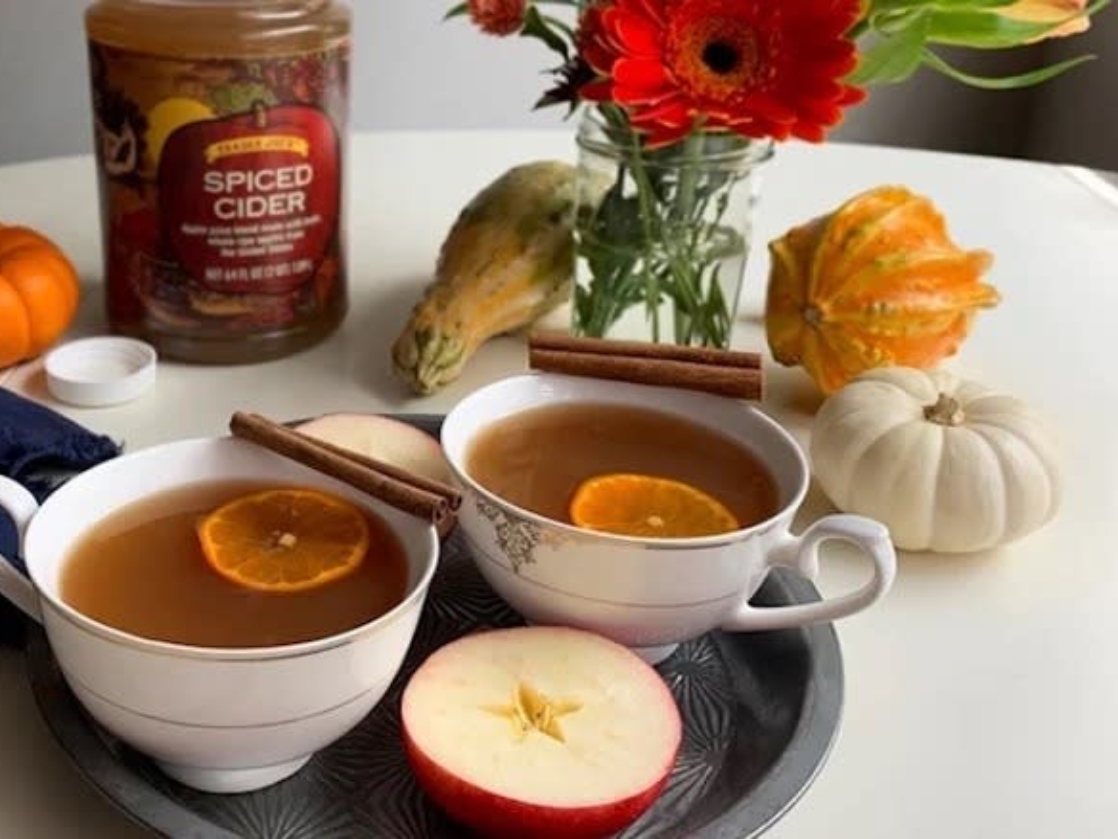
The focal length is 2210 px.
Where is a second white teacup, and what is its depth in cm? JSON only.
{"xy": [649, 569], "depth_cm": 62.8}
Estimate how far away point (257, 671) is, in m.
0.575
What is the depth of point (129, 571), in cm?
62.5
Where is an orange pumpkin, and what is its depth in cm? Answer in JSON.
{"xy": [872, 288], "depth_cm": 79.9}
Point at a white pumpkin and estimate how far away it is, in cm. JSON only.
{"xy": [937, 460], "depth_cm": 72.6}
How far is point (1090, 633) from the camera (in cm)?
70.5
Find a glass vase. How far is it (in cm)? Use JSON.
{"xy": [661, 232], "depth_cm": 78.4}
